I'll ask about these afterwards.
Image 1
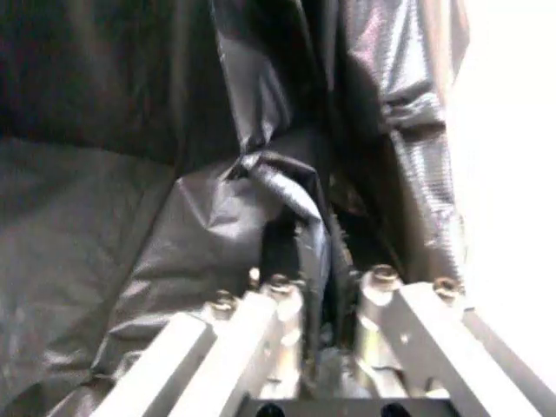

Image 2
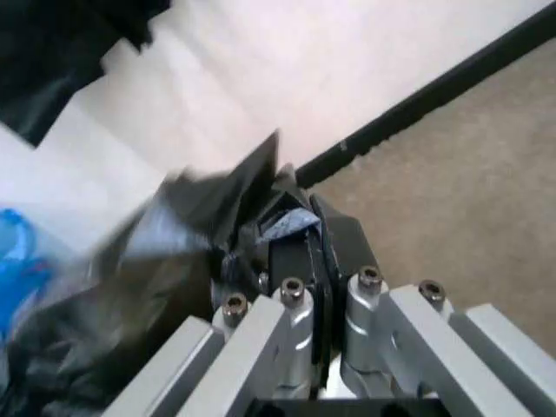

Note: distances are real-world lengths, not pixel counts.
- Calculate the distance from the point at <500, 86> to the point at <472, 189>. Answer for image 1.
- 4.9 centimetres
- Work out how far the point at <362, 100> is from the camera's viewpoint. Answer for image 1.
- 10.8 centimetres
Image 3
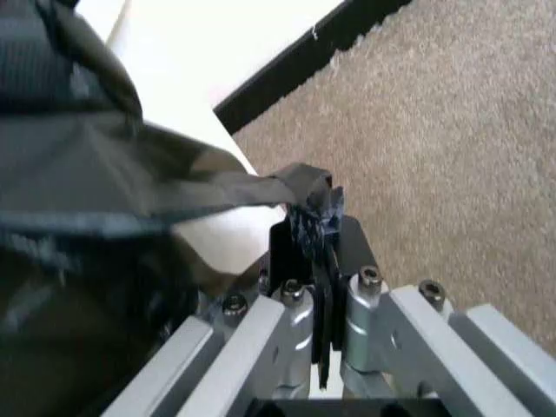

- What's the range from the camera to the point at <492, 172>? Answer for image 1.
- 17.9 centimetres
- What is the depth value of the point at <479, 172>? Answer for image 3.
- 26.0 centimetres
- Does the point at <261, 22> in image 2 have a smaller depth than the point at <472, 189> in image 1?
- No
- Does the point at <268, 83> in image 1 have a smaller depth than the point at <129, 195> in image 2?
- Yes
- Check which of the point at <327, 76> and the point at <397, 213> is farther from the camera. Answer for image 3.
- The point at <327, 76>
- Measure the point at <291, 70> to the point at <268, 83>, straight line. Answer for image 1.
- 1.2 centimetres
